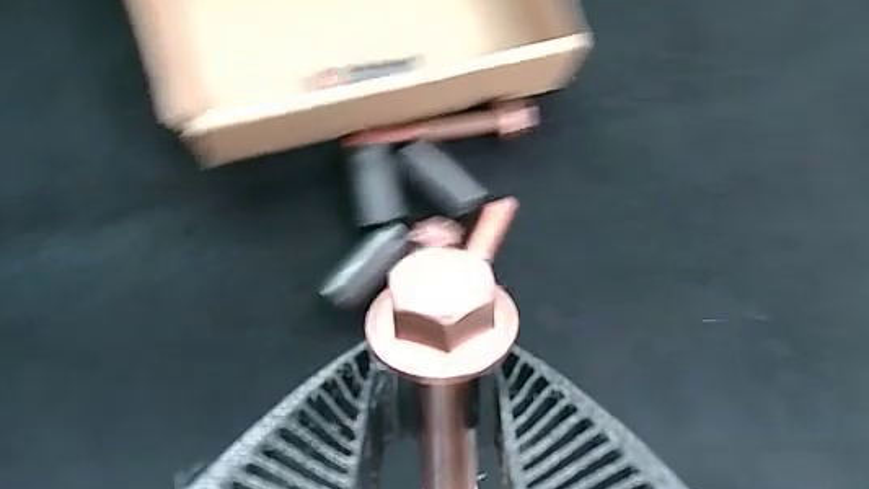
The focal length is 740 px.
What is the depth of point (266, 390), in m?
0.279
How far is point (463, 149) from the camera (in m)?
0.326
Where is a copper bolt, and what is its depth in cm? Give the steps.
Location: (507, 119)
Edges: (341, 143), (536, 115)
Size in the image = sqrt((536 - 341)^2 + (143 - 115)^2) = 197 px
Actual size ≈ 8.6 cm
Depth = focal length * actual size / size in the image = 740 * 8.6 / 197 = 32.3 cm
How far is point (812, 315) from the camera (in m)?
0.349
